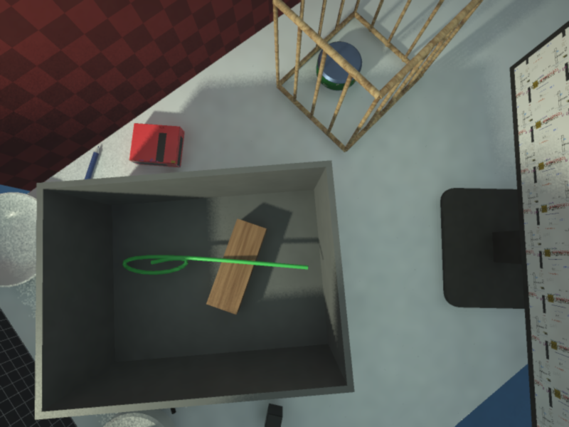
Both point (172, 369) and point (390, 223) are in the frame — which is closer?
point (172, 369)

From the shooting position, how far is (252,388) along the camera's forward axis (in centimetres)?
39.9

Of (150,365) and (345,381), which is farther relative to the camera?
(150,365)

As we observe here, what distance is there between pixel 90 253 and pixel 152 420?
0.969 feet

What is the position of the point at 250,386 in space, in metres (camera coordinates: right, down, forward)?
(-0.046, 0.229, 0.408)

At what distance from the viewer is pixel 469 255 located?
0.564 m

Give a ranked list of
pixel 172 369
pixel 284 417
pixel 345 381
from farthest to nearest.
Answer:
pixel 284 417, pixel 172 369, pixel 345 381

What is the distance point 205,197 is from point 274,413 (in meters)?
0.392

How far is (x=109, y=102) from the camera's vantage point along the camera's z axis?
2.646 ft

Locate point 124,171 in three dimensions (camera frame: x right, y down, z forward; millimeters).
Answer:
(-307, -80, 589)

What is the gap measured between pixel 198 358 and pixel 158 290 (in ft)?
0.459

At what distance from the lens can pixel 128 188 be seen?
0.454m

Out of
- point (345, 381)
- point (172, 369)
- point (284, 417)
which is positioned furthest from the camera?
point (284, 417)

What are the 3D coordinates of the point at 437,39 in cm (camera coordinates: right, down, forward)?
(19.2, -21.8, 38.4)

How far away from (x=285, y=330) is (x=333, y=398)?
14.4 cm

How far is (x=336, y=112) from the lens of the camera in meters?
0.492

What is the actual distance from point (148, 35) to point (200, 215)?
1.524 feet

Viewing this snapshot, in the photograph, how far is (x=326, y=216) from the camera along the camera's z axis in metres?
0.454

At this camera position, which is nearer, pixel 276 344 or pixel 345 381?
pixel 345 381

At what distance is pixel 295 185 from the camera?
1.733ft

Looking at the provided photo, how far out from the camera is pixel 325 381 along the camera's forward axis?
0.405 m

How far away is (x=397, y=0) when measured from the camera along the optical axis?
2.067 ft

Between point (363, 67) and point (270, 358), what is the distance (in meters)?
0.571
